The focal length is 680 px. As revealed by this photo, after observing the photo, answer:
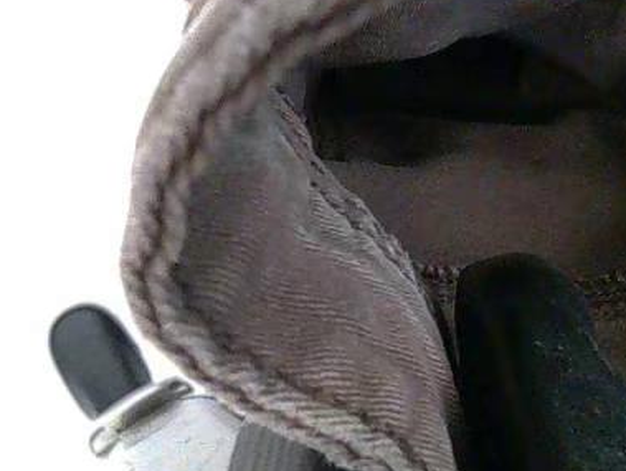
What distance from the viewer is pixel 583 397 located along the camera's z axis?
0.059 metres

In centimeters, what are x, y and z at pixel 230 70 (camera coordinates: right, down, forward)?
(-0.7, -1.3, 5.6)

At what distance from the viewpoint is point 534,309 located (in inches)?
2.71

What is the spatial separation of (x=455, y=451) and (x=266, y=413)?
19 millimetres

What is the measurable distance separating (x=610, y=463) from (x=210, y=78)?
4.6 cm

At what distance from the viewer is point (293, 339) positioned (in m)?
0.057

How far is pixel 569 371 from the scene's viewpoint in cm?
6.1

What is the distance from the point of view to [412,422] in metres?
0.058

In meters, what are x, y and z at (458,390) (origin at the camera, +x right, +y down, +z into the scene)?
(0.016, 0.017, 0.071)

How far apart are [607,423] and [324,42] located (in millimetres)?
42

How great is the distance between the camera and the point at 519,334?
0.066 metres

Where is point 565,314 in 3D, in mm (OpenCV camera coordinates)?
(27, 8, 69)

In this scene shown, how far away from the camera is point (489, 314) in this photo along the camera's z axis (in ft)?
0.233

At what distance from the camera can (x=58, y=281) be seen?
623 millimetres

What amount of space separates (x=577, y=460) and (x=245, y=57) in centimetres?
4.3

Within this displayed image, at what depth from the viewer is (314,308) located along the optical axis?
0.059 m
